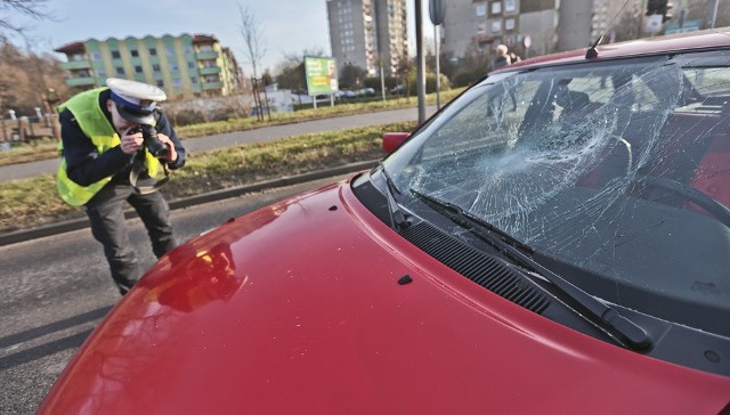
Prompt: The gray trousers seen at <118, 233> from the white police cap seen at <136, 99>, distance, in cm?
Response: 84.1

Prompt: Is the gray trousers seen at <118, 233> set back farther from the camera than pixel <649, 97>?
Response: yes

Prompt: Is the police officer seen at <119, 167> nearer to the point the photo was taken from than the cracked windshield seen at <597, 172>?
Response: no

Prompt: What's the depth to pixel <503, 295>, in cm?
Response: 144.9

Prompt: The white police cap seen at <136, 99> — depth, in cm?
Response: 264.0

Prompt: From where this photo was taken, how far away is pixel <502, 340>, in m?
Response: 1.319

